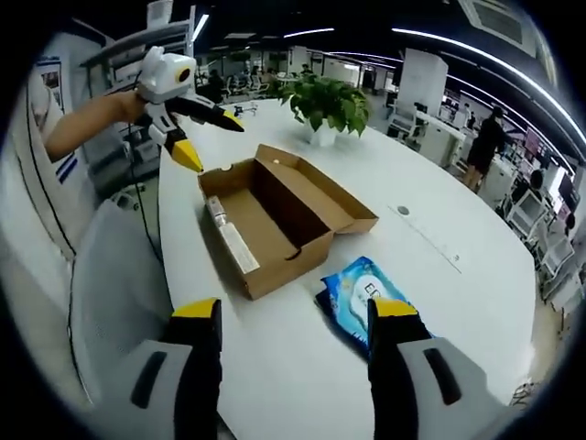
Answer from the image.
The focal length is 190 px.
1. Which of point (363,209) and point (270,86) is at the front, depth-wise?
Point (363,209)
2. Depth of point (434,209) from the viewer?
~19.9 inches
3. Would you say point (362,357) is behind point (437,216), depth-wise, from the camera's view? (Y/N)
N
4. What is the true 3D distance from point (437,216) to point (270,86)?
~249.6 inches
